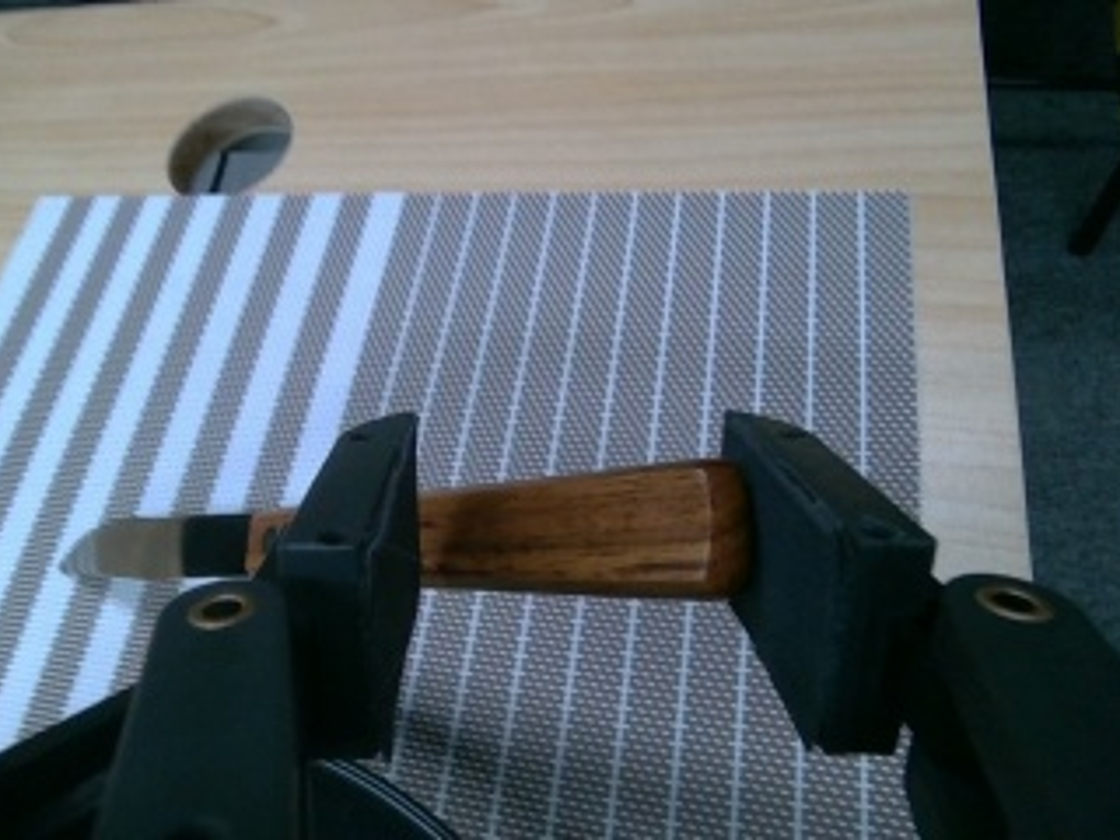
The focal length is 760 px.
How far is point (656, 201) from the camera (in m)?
0.230
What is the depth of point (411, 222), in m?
0.246
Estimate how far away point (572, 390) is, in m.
0.209
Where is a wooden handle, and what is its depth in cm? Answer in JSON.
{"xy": [628, 533], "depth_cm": 9.3}
